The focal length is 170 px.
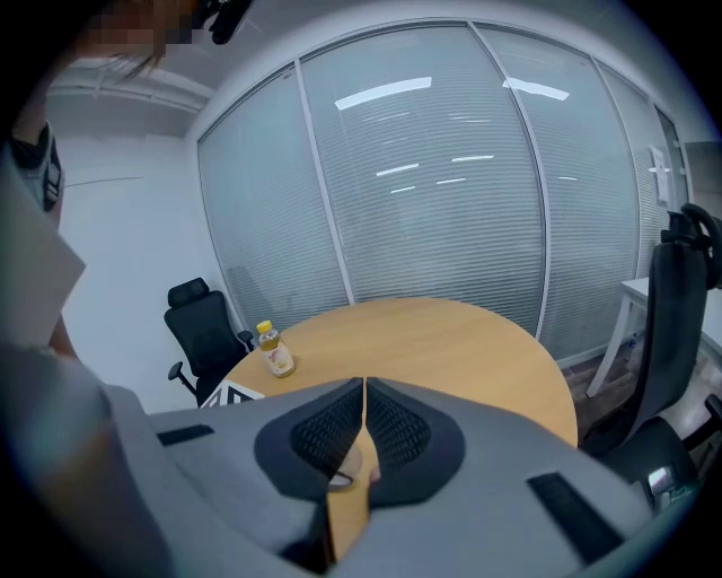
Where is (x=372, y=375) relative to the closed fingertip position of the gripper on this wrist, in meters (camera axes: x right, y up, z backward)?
(0.028, -0.155, -0.298)

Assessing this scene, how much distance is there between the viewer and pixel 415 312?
0.684 meters

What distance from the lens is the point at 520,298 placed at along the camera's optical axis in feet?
2.399

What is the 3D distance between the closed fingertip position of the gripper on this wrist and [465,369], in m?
0.363

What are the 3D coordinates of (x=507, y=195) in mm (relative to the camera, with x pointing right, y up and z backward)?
(668, 454, -595)

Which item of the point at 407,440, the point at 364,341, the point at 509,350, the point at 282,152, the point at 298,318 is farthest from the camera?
the point at 298,318

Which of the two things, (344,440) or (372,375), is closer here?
(344,440)

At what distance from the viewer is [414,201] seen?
72.2 cm

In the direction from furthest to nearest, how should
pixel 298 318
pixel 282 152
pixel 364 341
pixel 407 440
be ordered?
pixel 298 318
pixel 282 152
pixel 364 341
pixel 407 440

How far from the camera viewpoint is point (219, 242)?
106.8 centimetres

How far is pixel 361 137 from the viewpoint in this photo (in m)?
0.662

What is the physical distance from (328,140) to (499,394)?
3.833ft

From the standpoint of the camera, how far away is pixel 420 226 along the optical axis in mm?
756

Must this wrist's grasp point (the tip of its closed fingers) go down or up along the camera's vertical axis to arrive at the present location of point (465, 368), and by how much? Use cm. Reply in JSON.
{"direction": "down", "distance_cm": 12.5}

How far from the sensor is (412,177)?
0.687 m

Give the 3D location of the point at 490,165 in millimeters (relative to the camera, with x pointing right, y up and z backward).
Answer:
(579, 587, -569)

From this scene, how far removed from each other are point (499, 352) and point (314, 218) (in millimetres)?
968

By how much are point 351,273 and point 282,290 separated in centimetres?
50.1

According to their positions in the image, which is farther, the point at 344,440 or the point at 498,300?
the point at 498,300

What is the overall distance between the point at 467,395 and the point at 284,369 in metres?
0.472

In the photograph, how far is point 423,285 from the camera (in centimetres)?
84.7

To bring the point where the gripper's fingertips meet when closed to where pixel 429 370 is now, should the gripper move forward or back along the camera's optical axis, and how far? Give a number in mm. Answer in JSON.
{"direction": "forward", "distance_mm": 269}

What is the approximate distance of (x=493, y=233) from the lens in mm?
674

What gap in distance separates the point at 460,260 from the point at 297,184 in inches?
37.17

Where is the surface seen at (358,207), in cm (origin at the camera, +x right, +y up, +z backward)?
(-3.0, 42.4, -79.2)

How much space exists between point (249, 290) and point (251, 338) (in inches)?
13.95

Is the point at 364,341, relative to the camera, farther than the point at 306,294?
No
